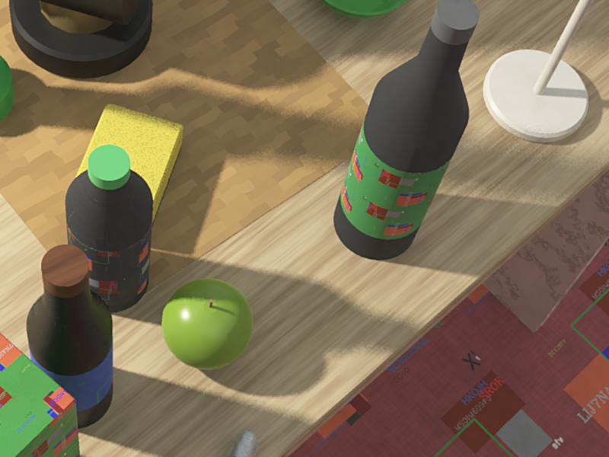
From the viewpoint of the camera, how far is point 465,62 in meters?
1.186

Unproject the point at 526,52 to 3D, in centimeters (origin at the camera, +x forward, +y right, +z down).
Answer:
(118.4, 21.7, -17.2)

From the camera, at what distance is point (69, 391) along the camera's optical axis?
2.902 feet

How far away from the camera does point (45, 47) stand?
3.557ft

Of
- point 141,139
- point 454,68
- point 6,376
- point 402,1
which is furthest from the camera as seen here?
point 402,1

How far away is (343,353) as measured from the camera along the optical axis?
1.022 m

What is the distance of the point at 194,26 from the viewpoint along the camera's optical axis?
1161 mm

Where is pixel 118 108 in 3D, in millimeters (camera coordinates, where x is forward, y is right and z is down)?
(1061, -163, -105)

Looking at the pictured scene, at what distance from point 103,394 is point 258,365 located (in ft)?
0.459

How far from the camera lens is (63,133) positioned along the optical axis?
1.084 metres

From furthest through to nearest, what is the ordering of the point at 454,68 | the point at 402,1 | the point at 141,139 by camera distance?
the point at 402,1 → the point at 141,139 → the point at 454,68

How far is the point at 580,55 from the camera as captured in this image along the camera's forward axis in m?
1.210

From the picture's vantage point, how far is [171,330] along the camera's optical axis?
95.5 cm

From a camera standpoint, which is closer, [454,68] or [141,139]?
[454,68]

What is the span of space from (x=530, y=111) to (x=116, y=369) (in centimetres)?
46.1

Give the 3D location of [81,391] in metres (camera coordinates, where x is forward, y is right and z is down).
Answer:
(0.889, -0.164, 0.119)

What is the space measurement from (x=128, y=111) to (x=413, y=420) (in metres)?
0.864

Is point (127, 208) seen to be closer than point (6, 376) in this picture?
No

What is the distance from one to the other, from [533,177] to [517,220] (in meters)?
0.051

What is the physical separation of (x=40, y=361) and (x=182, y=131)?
0.948 feet

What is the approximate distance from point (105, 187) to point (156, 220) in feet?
0.639

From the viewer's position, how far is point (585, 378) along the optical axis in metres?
1.839

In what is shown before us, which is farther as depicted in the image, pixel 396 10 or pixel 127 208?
pixel 396 10
